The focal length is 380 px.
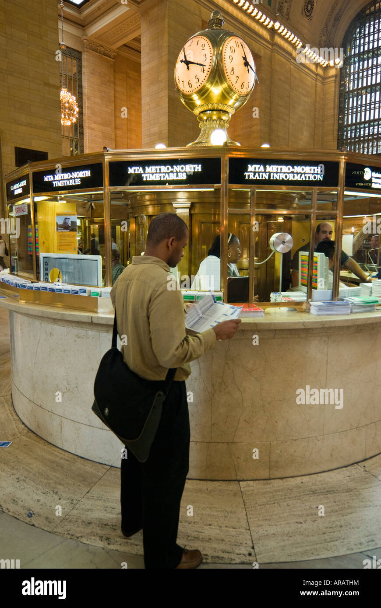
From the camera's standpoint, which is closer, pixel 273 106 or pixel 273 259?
pixel 273 259

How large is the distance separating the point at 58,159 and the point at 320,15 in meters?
21.5

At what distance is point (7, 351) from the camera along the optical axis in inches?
309

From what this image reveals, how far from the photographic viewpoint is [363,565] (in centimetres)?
257

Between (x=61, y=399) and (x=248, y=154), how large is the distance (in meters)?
3.13

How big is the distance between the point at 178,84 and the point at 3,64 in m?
9.69

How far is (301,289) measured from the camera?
14.1 ft

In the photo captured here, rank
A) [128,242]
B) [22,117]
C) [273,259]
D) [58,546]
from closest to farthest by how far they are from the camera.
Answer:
1. [58,546]
2. [273,259]
3. [128,242]
4. [22,117]

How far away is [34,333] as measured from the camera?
4.21 metres

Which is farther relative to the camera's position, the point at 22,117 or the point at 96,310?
the point at 22,117

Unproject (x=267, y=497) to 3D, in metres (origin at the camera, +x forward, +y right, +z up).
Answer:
(3.28, 0.66, -1.66)

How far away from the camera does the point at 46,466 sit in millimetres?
3725

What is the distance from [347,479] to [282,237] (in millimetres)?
2466

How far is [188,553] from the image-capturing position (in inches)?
100.0

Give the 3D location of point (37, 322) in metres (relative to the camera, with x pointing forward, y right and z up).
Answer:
(4.13, -1.64, -0.20)

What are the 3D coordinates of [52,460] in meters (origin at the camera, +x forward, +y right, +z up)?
(3.83, -1.38, -1.57)

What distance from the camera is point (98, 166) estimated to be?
13.7ft

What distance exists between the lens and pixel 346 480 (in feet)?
11.6

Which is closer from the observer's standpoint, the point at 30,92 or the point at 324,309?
the point at 324,309

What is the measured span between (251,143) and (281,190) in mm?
14112

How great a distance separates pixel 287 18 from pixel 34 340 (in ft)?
66.0

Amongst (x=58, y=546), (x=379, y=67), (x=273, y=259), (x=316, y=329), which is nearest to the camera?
(x=58, y=546)

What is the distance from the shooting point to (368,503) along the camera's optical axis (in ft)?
10.5
